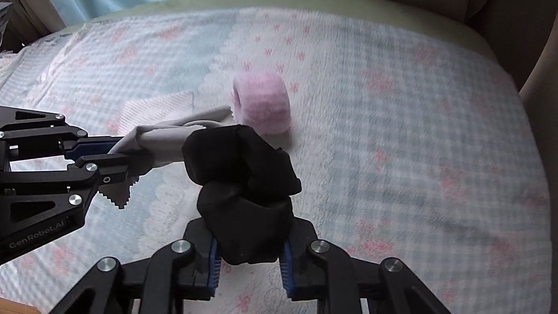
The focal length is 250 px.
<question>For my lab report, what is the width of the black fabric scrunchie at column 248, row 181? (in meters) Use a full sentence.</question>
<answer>From the image, the width of the black fabric scrunchie at column 248, row 181 is estimated at 0.044 m.</answer>
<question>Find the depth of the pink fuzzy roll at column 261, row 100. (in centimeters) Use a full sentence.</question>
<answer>The estimated depth of the pink fuzzy roll at column 261, row 100 from the camera is 23.0 cm.</answer>
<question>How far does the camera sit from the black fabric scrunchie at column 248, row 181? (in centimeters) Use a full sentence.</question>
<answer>The black fabric scrunchie at column 248, row 181 has a depth from the camera of 10.2 cm.</answer>
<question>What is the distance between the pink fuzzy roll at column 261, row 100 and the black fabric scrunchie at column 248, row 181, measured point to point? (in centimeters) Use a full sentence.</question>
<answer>Measured point to point, the pink fuzzy roll at column 261, row 100 and the black fabric scrunchie at column 248, row 181 are 14.0 cm apart.</answer>
